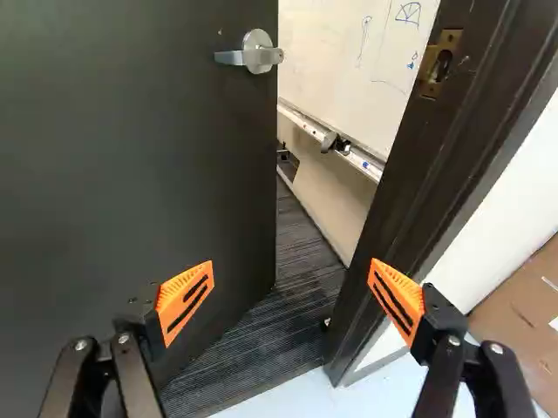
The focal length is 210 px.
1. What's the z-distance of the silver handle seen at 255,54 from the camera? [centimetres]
39.6 cm
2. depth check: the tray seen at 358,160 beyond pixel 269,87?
Yes
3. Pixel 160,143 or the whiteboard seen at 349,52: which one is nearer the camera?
Pixel 160,143
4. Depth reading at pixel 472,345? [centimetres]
10.5 cm
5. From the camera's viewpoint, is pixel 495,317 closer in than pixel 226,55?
No
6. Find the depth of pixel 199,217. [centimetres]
53.8 cm
